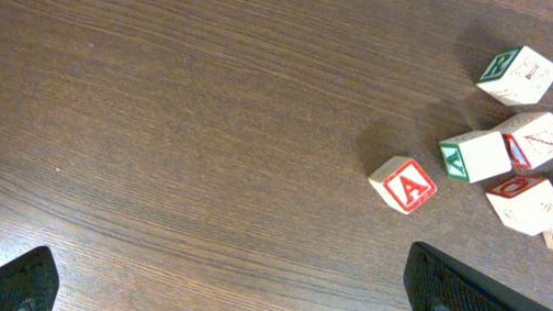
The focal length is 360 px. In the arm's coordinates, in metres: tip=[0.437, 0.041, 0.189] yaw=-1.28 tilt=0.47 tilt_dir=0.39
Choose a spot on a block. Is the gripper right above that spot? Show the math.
Block: at (519, 76)
Going straight down, the gripper lands at: (244, 183)
Offset right in the picture ≈ 0.195 m
Offset up in the picture ≈ 0.082 m
Picture right, in the arm's axes = (cos(yaw), sin(yaw)) = (cos(-1.28), sin(-1.28)) = (0.287, -0.958)
Picture up, in the arm's axes = (-sin(yaw), cos(yaw)) = (0.958, 0.287)
Move = offset right * picture right + offset up * picture up = 0.195 * (0.287, -0.958) + 0.082 * (0.958, 0.287) = (0.135, -0.163) m
Target = tip + move = (0.437, 0.041) + (0.135, -0.163) = (0.572, -0.122) m
Length of the move = sqrt(0.135^2 + (-0.163)^2) = 0.212 m
Lined up (within 0.02 m)? 0.212 >= 0.02, so no
